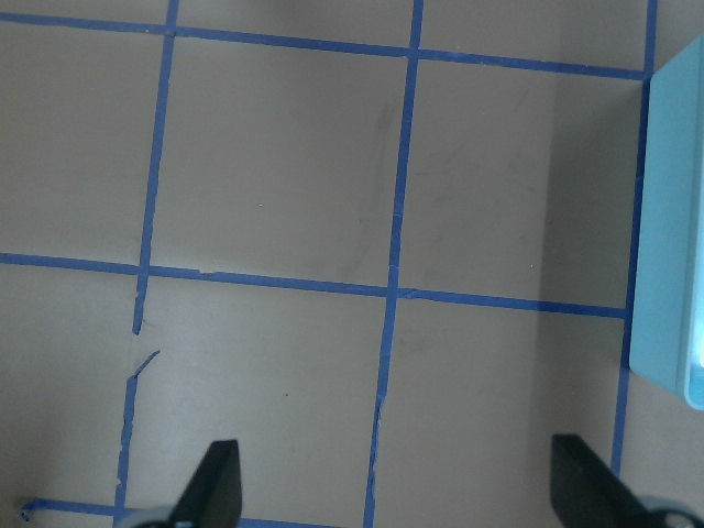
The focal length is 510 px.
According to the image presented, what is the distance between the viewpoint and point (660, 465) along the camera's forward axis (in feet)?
1.66

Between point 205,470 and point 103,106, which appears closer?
point 205,470

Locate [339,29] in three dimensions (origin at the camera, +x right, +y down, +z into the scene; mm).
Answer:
(-19, -232, 508)

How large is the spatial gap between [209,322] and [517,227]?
12.63 inches

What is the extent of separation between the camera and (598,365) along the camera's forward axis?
0.51 meters

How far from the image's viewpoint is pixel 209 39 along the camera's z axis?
1.660 ft

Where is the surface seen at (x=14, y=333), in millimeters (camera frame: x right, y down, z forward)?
(-339, 72, 499)

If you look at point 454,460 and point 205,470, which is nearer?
point 205,470

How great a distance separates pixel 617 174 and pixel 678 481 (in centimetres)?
31.4

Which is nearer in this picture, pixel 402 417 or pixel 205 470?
pixel 205 470

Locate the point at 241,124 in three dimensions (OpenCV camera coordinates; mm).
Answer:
(-117, -135, 506)

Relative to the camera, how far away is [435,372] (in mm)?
505

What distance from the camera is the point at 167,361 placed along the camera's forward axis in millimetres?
502

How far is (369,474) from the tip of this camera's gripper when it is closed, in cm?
37.6

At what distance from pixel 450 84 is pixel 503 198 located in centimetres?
12.6

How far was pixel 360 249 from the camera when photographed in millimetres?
506

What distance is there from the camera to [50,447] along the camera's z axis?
499mm

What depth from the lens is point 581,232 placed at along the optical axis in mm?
509

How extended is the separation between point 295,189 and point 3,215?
0.29 meters

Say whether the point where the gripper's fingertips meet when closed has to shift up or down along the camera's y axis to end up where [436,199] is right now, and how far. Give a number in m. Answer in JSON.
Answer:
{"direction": "up", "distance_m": 0.121}

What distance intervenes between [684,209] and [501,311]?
182 mm

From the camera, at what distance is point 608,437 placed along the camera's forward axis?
50.6cm

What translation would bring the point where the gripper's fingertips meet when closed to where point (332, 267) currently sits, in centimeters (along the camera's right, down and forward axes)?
(-3.7, -5.3, 34.6)

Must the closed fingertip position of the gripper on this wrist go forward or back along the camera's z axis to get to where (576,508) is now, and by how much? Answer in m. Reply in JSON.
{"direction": "back", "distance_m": 0.031}
